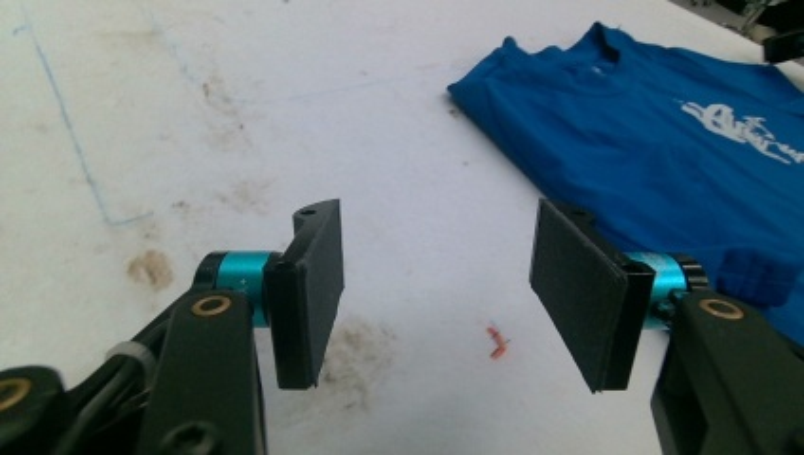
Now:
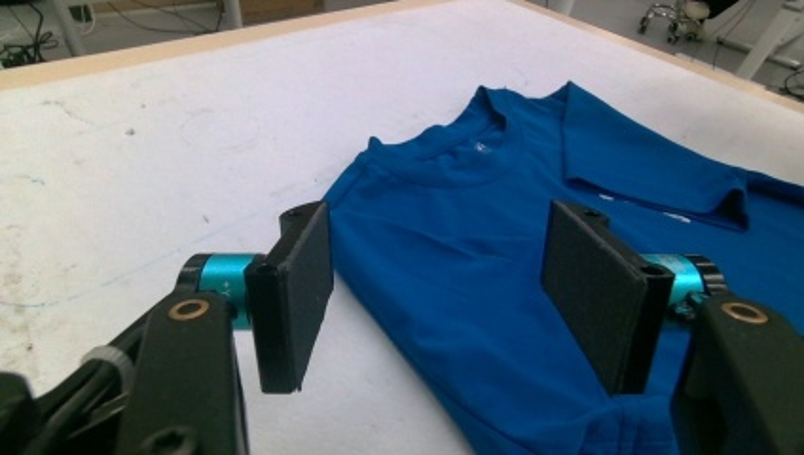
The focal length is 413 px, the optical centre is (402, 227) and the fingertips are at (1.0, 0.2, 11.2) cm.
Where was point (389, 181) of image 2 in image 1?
[522, 76]
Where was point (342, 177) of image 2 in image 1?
[480, 64]
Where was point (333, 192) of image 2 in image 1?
[474, 73]
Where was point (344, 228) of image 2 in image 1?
[497, 94]
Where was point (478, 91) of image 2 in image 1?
[593, 27]
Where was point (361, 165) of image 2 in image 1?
[499, 57]
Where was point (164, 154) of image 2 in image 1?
[317, 22]
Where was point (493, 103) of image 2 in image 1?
[607, 39]
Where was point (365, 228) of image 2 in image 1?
[513, 100]
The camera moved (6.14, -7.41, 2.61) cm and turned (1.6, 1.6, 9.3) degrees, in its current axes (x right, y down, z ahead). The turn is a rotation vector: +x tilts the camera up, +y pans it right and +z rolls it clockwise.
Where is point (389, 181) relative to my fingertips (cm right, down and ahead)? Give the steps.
Same point in image 1: (522, 76)
Lens distortion: small
Corrected for the turn = (522, 76) rotated by (-1.6, -1.6, -9.3) degrees = (484, 74)
Parallax in y = 74 - 181 = -107 px
Pixels from centre = 74 - 227 = -153 px
Depth = (focal length * move down - pixels from centre * move ahead) / parallax = (413 * (-7.41) - (-153) * 2.61) / (-107) = (-3060.33 - (-399.33)) / (-107) = -2661 / (-107) = 24.9 cm
Right of the camera = (x - centre x) * depth / focal length = (389 - 402) * 24.9 / 413 = -0.8 cm
Down from the camera = (y - centre y) * depth / focal length = (181 - 227) * 24.9 / 413 = -2.8 cm
From the fingertips = (right, down, depth) - fingertips = (-0.8, -2.8, 24.9) - (1.0, 0.2, 11.2) = (-1.8, -3.0, 13.7) cm
Would closing now pinch that exact spot? no
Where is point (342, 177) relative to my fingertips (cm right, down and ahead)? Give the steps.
Same point in image 1: (480, 64)
Lens distortion: small
Corrected for the turn = (480, 64) rotated by (-1.6, -1.6, -9.3) degrees = (441, 68)
Parallax in y = 68 - 177 = -109 px
Pixels from centre = 68 - 227 = -159 px
Depth = (focal length * move down - pixels from centre * move ahead) / parallax = (413 * (-7.41) - (-159) * 2.61) / (-109) = (-3060.33 - (-414.99)) / (-109) = -2645.34 / (-109) = 24.3 cm
Right of the camera = (x - centre x) * depth / focal length = (342 - 402) * 24.3 / 413 = -3.5 cm
Down from the camera = (y - centre y) * depth / focal length = (177 - 227) * 24.3 / 413 = -2.9 cm
From the fingertips = (right, down, depth) - fingertips = (-3.5, -2.9, 24.3) - (1.0, 0.2, 11.2) = (-4.5, -3.1, 13.1) cm
Would closing now pinch that exact spot? no
